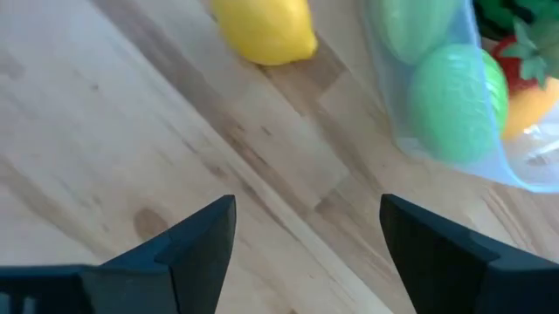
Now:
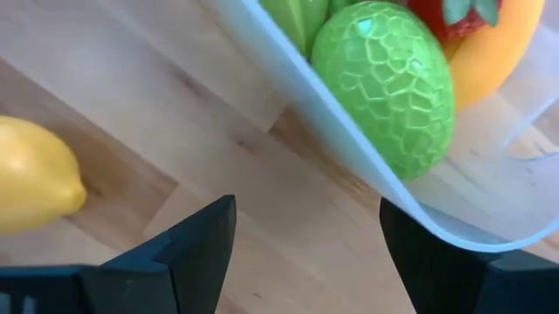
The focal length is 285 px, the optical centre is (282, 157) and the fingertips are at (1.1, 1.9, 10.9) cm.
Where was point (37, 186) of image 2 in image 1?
[302, 36]
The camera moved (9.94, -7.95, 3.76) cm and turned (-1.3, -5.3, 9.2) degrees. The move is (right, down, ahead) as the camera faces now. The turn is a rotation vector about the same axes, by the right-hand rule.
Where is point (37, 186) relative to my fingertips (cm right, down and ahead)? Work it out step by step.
Match in image 1: (302, 36)
Lens distortion: small
Corrected for the turn = (302, 36) rotated by (1.3, 5.3, -9.2) degrees = (308, 24)
Shift in x = 308 - 37 = 271 px
Pixels from centre = 308 - 282 = 26 px
Depth = (focal length * move right - pixels from centre * move ahead) / shift = (285 * 9.94 - 26 * 3.76) / 271 = (2832.9 - 97.76) / 271 = 2735.14 / 271 = 10.1 cm
Right of the camera = (x - centre x) * depth / focal length = (37 - 282) * 10.1 / 285 = -8.7 cm
Down from the camera = (y - centre y) * depth / focal length = (186 - 157) * 10.1 / 285 = 1.0 cm
Offset = (right, down, depth) - fingertips = (-8.7, 1.0, 10.1) - (1.1, 1.9, 10.9) = (-9.8, -0.9, -0.8) cm
Would closing now pinch that exact spot? no
